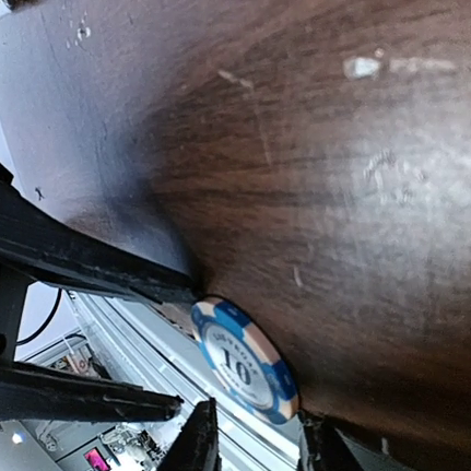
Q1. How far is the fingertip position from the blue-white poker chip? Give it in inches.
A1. Distance from the fingertips to the blue-white poker chip: 0.9 inches.

